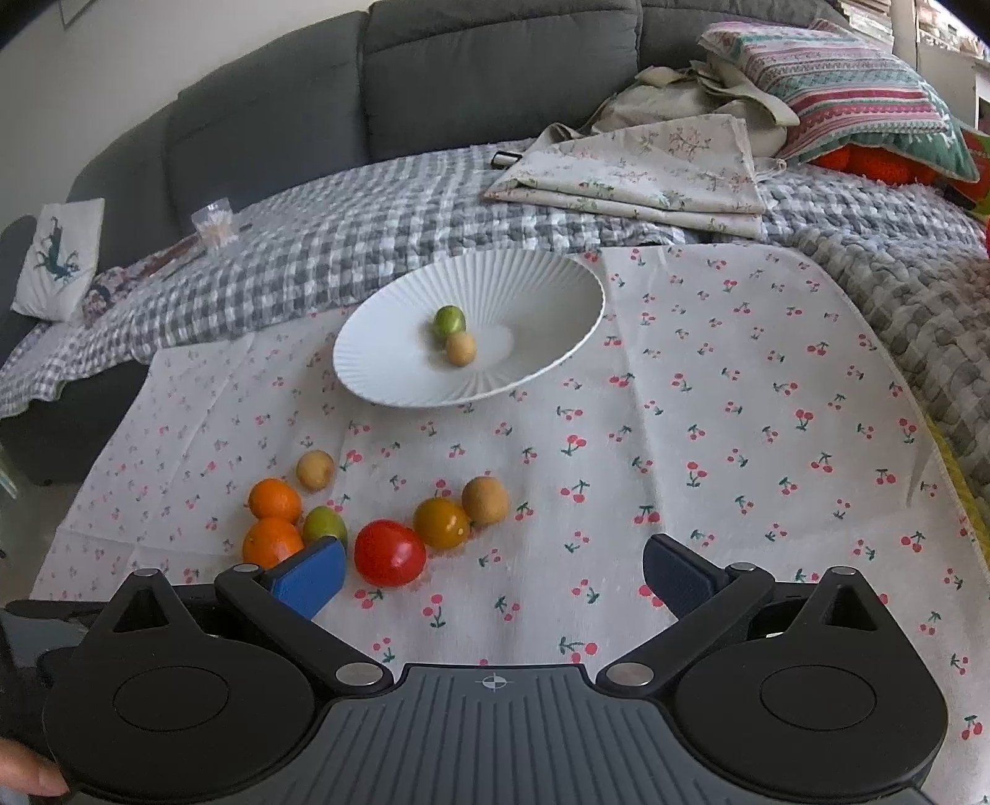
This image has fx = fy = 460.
(1) I'm wondering whether the yellow fruit located at (482, 498) is less wide than 0.05m.
Solution: yes
(2) Tell me the distance between the camera and the white ribbed plate. (Unit: m)
Solution: 0.385m
